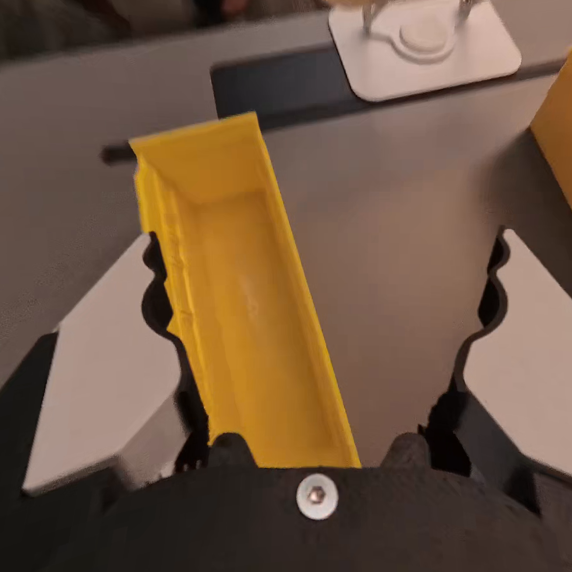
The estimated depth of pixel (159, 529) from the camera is 2.1 inches.
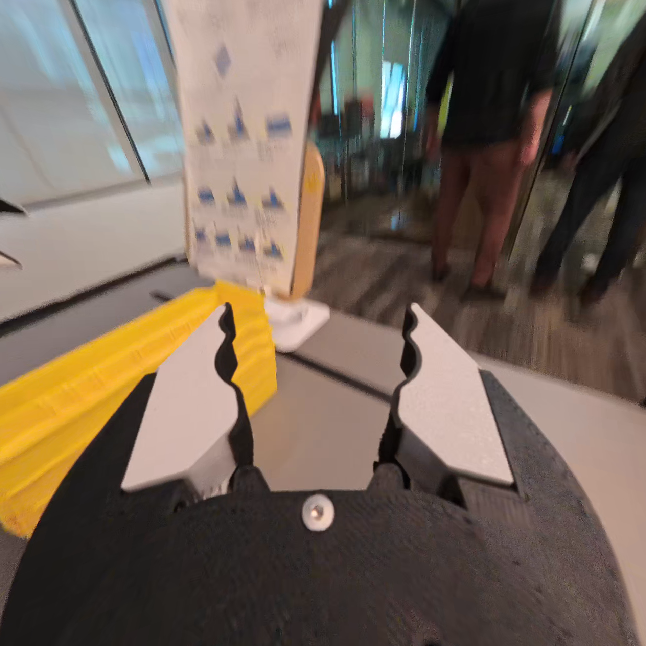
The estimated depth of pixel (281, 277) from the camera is 17.7 inches.
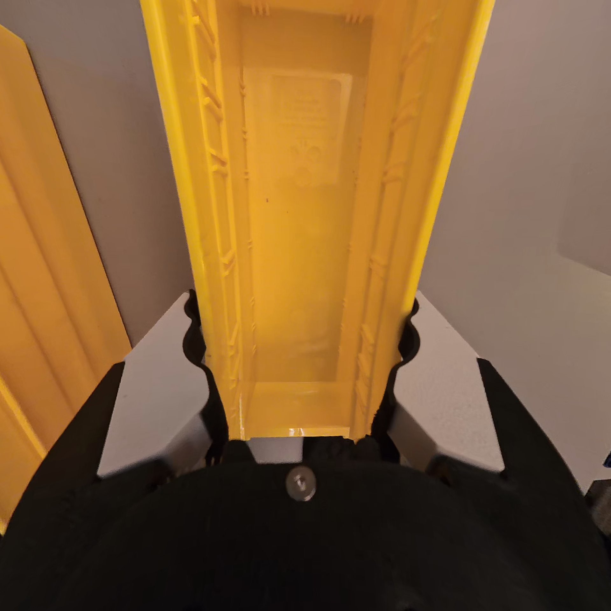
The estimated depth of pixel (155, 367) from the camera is 3.2 inches.
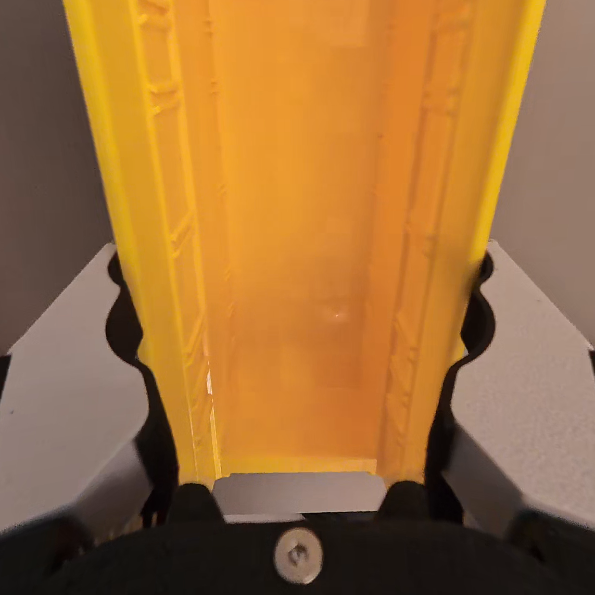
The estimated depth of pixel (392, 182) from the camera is 7.1 inches.
